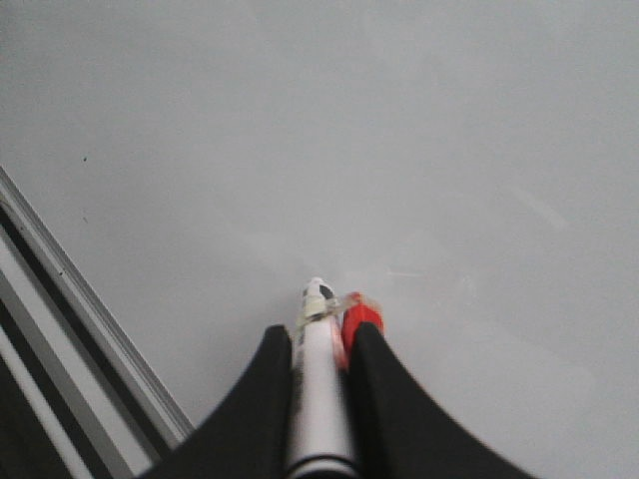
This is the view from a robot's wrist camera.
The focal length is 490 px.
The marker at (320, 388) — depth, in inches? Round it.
Somewhere near 4 inches.
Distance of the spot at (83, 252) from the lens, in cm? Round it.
Around 31 centimetres.
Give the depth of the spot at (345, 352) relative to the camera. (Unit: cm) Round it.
It's about 11 centimetres away.
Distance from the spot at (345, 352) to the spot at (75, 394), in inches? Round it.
It comes to 10 inches.
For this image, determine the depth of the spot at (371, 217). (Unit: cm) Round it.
Estimated at 21 centimetres.
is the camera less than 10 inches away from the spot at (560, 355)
Yes
